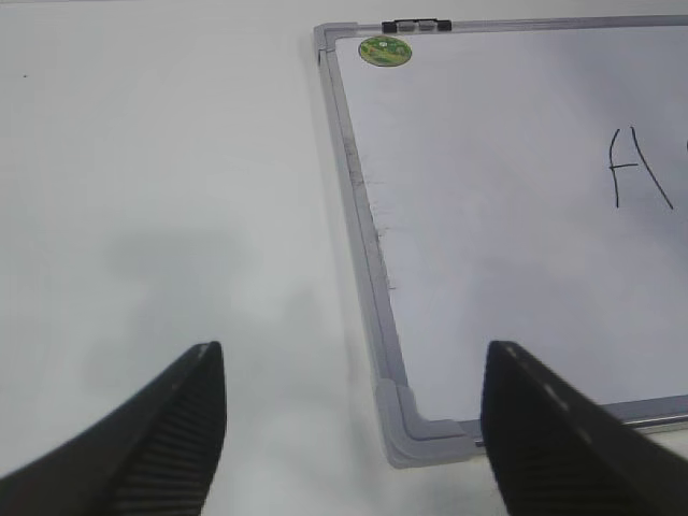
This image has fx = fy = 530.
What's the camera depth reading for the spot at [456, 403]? About 31.6 cm.
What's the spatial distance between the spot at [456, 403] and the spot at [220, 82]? It comes to 35.7 cm.
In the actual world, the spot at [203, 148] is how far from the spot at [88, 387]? My estimate is 21.1 cm.
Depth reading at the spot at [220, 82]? Its depth is about 49.9 cm.
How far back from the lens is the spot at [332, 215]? Maybe 40.5 cm.
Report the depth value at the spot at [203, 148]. Depth: 44.4 cm.
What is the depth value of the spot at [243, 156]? 44.1 cm.
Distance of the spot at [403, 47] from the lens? Depth: 54.4 cm.
